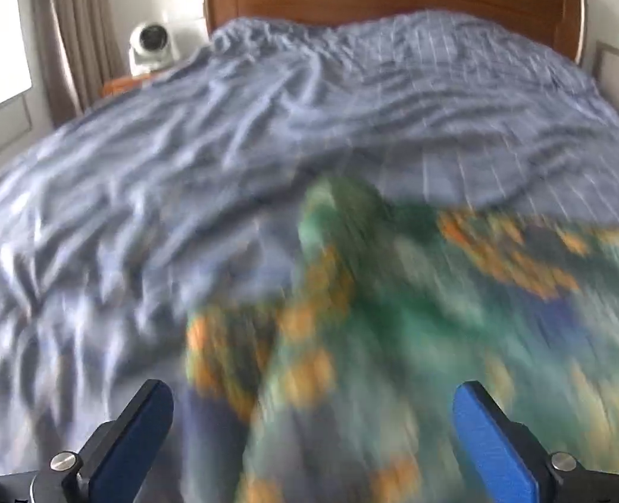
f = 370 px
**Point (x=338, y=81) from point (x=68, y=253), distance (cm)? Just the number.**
75.6

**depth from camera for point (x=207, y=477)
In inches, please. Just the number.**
6.0

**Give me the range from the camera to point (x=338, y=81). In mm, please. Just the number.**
862

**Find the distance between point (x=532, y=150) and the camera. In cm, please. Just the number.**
53.8

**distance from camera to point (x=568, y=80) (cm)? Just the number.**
99.2

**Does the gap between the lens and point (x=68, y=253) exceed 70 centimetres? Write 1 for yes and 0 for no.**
0

